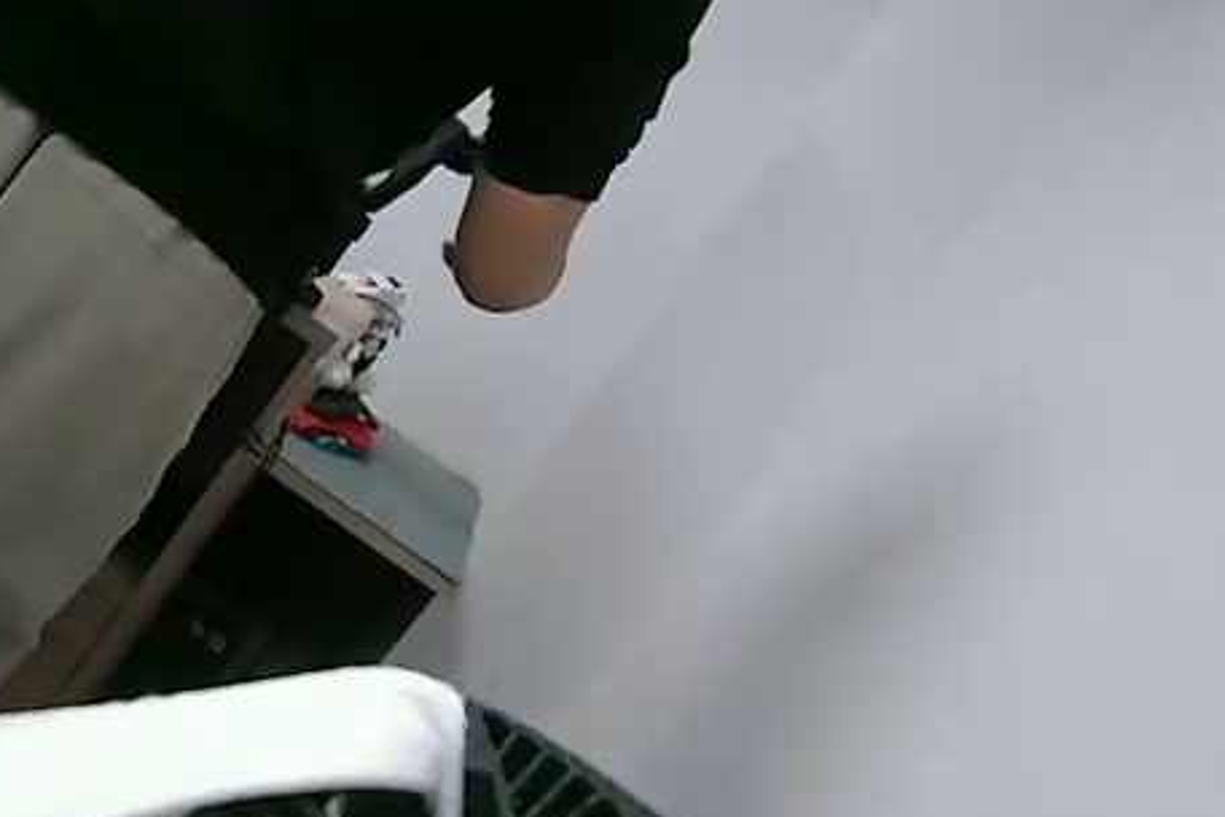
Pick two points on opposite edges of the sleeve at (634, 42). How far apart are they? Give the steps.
True size ≈ 8.0 cm
Endpoints: (573, 2), (678, 72)
Apparent size = √((678 - 573)² + (72 - 2)²) = 126 px
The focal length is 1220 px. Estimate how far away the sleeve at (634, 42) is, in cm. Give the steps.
Depth = focal length × true size / apparent size = 1220 × 8.0 / 126 = 77.5 cm
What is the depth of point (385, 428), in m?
1.644
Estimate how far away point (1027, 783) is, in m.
0.543
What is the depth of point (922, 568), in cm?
71.4
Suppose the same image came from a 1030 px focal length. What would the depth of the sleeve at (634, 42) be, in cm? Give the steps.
Depth = focal length × true size / apparent size = 1030 × 8.0 / 126 = 65.4 cm
